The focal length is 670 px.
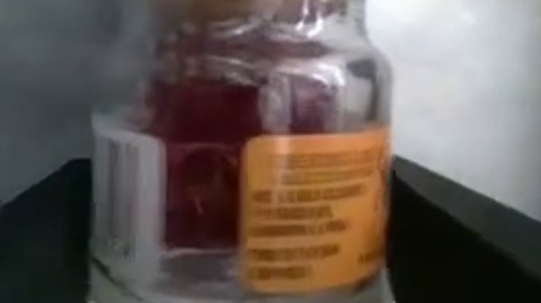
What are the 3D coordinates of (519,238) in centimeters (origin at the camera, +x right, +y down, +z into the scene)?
(2.7, 0.9, 8.1)

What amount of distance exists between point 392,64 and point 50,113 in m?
0.057

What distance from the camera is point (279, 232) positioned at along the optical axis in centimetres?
7.9

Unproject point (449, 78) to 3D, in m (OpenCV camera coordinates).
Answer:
(0.030, -0.013, 0.119)

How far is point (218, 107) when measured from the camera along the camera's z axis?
7.7 centimetres

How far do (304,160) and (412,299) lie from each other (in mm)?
31

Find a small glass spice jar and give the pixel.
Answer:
(244, 152)

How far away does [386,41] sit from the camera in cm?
11.4

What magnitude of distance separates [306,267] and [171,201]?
0.057ft

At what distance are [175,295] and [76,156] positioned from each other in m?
0.035

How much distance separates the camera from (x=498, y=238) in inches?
3.18

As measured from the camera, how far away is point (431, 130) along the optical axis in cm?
12.0

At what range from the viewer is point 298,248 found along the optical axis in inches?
3.15

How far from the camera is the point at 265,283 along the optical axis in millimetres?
80

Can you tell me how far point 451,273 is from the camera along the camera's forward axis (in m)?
0.087
